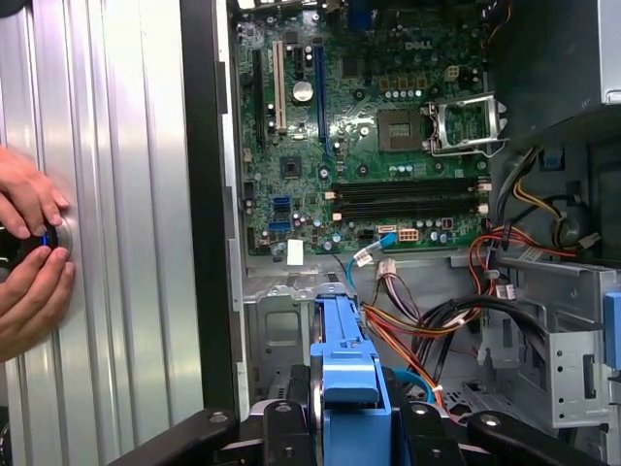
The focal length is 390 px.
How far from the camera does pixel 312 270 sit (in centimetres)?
38.9

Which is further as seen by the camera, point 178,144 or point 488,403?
point 178,144

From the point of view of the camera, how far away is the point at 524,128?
33.0 centimetres

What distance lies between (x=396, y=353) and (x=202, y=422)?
32.6 cm

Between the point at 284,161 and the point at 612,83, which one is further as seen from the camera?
the point at 284,161

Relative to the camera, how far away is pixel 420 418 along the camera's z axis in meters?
0.107

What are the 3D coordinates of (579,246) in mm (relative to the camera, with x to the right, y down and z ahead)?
(269, 8, 379)

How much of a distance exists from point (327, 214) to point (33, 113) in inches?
13.07

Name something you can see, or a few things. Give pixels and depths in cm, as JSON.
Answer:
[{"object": "blue carrier", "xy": [346, 373], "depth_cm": 12.2}]

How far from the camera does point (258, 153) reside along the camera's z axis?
386 millimetres

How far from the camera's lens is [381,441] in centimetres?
11.4

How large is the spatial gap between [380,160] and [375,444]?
0.309 m

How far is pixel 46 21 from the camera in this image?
403 millimetres

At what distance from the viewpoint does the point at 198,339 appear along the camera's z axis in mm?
231

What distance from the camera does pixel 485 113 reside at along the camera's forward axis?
0.372 meters

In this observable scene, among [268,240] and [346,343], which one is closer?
[346,343]

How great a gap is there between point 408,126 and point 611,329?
242 millimetres

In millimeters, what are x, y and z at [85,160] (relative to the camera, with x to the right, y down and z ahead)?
(-239, -82, 405)
